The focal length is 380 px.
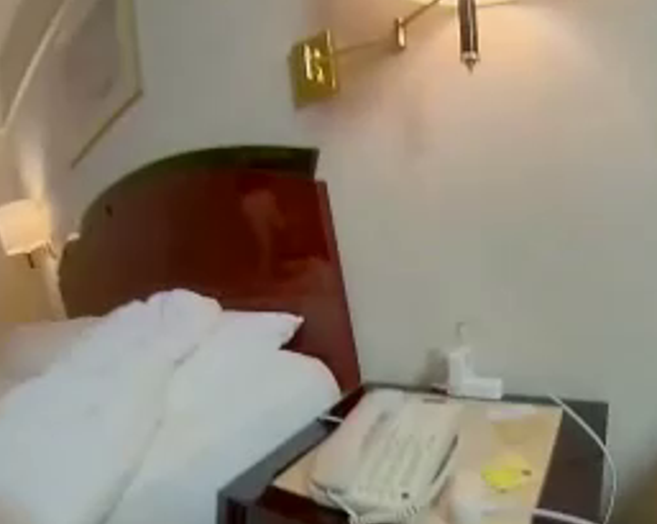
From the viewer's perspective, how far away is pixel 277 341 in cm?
90.2

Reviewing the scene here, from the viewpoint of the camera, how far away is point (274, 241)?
0.952m

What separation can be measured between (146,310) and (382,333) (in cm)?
51.4

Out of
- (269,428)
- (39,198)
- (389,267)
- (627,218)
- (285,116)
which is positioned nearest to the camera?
(627,218)

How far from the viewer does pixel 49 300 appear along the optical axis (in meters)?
2.337

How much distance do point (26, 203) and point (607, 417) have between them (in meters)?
2.707

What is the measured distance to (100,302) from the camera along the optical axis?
67.61 inches

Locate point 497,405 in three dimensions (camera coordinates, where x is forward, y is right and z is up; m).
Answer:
(0.606, 0.299, -0.242)

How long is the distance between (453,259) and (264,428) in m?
0.474

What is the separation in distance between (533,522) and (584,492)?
8.8 cm

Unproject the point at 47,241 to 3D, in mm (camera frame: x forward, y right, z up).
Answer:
(2102, -1657, 203)

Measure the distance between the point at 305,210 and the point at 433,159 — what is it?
0.306 meters

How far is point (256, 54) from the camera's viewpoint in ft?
3.031

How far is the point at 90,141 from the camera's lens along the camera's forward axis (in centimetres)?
153.2

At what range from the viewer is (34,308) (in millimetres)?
2442

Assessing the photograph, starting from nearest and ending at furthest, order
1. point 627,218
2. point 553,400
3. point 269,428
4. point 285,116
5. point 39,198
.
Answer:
point 627,218, point 553,400, point 269,428, point 285,116, point 39,198

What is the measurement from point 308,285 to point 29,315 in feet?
8.420

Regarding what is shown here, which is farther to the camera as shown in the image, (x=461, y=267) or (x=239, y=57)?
(x=239, y=57)

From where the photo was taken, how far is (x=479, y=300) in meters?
0.687

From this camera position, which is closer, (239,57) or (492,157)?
(492,157)

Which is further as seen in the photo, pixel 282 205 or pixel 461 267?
pixel 282 205

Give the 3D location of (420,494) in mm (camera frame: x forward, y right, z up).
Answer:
(379, 106, -264)

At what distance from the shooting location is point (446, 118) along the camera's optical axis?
68.4 centimetres
